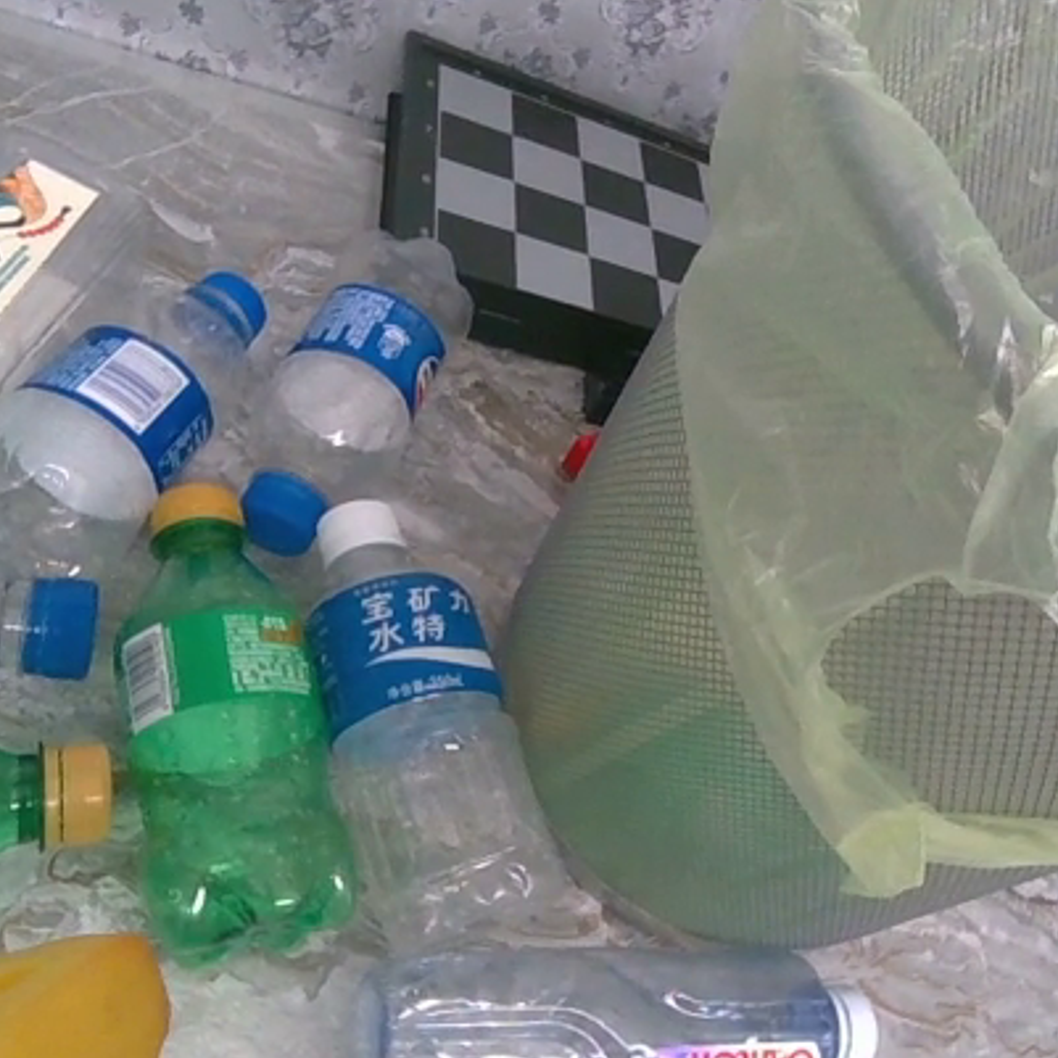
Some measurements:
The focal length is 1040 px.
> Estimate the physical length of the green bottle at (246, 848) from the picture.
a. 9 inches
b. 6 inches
b
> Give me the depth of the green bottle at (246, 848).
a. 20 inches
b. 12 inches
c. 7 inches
b
